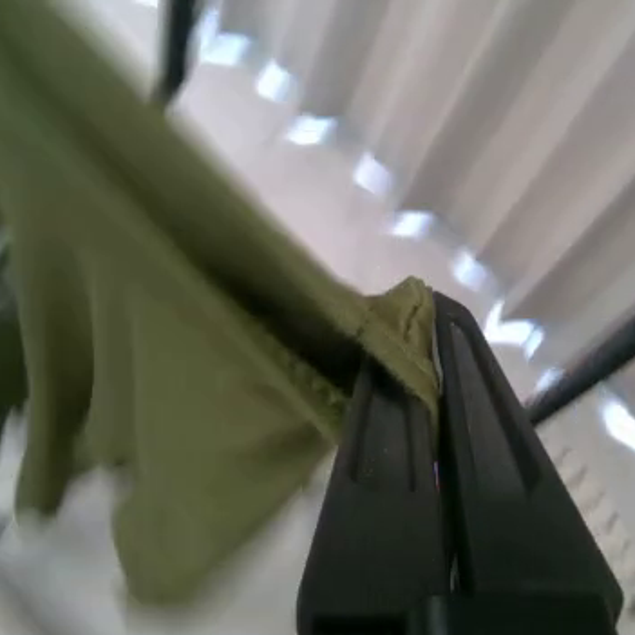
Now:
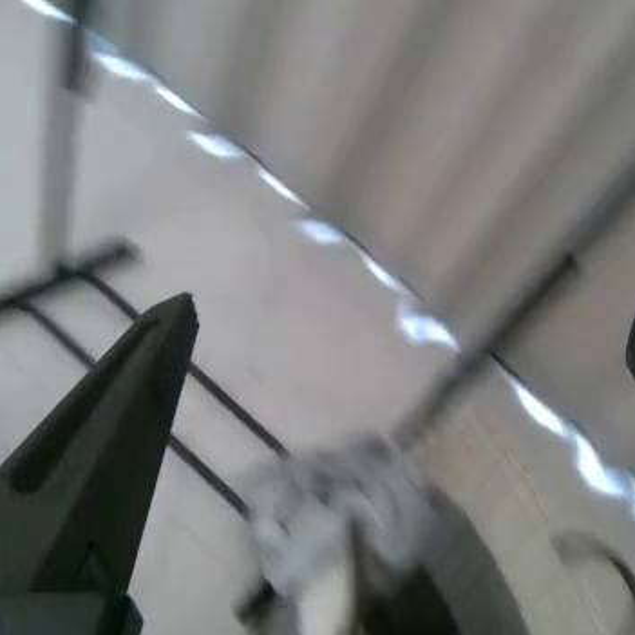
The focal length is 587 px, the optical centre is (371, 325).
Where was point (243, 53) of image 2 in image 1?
[343, 41]
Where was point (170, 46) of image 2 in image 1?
[272, 32]
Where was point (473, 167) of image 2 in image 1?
[575, 168]
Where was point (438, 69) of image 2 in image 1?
[545, 63]
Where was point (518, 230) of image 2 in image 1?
[620, 238]
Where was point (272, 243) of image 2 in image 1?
[360, 236]
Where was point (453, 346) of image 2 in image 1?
[539, 352]
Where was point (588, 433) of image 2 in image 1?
out of view
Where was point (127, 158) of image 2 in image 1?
[225, 145]
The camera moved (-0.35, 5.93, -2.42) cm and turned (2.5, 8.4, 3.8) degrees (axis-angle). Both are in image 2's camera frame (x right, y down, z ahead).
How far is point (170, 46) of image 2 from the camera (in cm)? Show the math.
Match in image 1: (272, 32)
Lens distortion: small
Without the rotation = (272, 32) rotated by (-2.5, -8.4, -3.8) degrees = (165, 63)
Shift in y = 63 - 46 = 17 px
Pixels from centre = 63 - 325 = -262 px
Depth = (focal length × move down - pixels from centre × move ahead) / shift = (587 × 5.93 - (-262) × (-2.42)) / 17 = (3480.91 - 634.04) / 17 = 2846.87 / 17 = 167.5 cm
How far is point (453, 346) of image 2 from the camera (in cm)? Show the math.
Match in image 1: (539, 352)
Lens distortion: small
Without the rotation = (539, 352) rotated by (-2.5, -8.4, -3.8) degrees = (452, 368)
Shift in y = 368 - 346 = 22 px
Pixels from centre = 368 - 325 = 43 px
Depth = (focal length × move down - pixels from centre × move ahead) / shift = (587 × 5.93 - 43 × (-2.42)) / 22 = (3480.91 - (-104.06)) / 22 = 3584.97 / 22 = 163.0 cm
